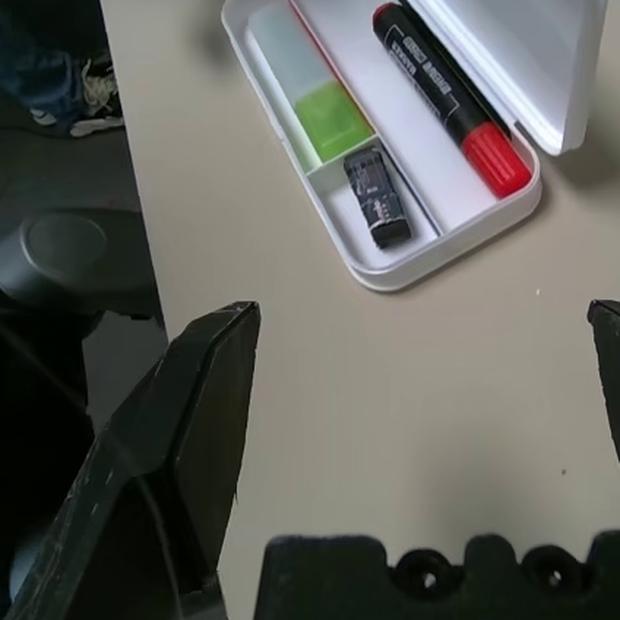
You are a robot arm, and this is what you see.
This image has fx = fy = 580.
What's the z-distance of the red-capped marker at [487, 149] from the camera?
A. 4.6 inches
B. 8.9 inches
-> B. 8.9 inches
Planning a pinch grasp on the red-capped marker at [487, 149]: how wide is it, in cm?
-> 1.6 centimeters
